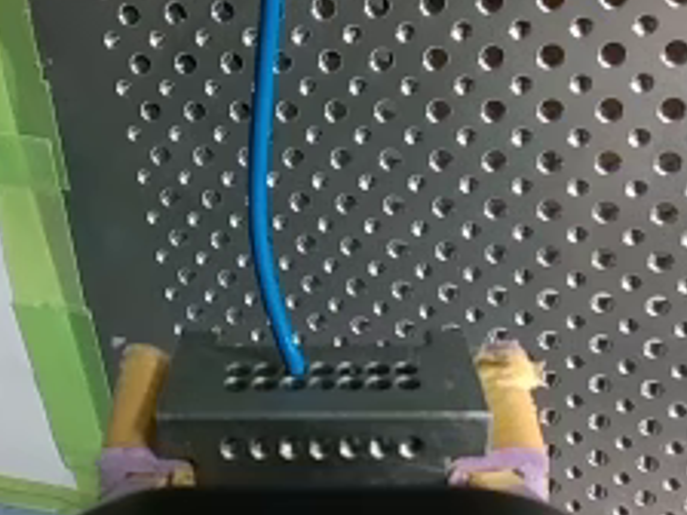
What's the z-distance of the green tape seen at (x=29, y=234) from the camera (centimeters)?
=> Approximately 42.5 centimeters.
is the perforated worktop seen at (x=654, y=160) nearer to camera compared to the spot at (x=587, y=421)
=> Yes.
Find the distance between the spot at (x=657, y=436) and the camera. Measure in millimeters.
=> Approximately 391 millimeters.
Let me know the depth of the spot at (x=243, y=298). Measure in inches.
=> Approximately 16.3 inches.
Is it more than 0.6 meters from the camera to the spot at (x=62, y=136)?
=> No.
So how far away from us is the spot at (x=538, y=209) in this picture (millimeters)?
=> Approximately 354 millimeters.
